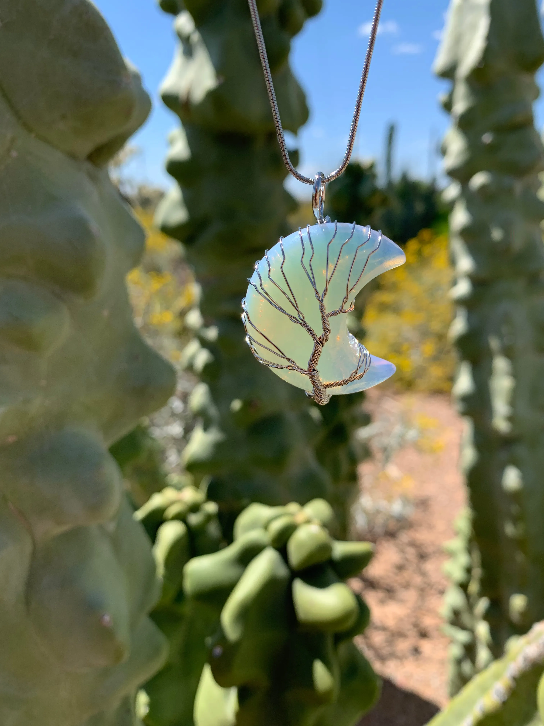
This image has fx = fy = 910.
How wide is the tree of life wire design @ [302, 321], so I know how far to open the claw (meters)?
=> around 0.030 m
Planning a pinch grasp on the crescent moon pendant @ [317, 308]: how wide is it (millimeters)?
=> around 37 mm
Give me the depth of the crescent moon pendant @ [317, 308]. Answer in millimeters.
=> around 207 mm
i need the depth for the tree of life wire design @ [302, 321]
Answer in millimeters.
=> around 208 mm
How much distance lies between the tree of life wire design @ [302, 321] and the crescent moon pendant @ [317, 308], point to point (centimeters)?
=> around 0.4 cm
